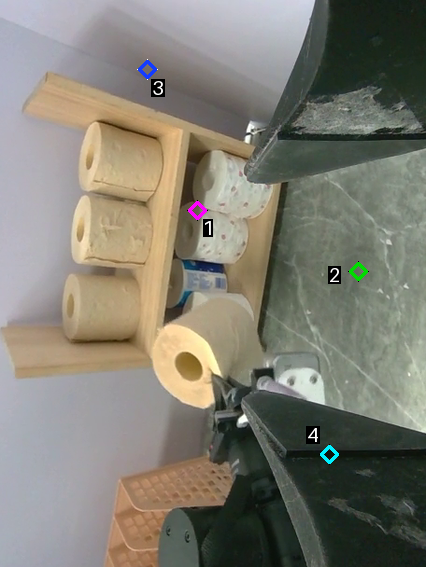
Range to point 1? Somewhere near 70.1 centimeters.
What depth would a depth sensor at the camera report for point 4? Approximately 9.7 centimeters.
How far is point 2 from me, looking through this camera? About 62.1 centimeters.
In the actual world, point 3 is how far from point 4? I get 74.1 centimeters.
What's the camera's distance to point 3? It's roughly 66.9 centimeters from the lens.
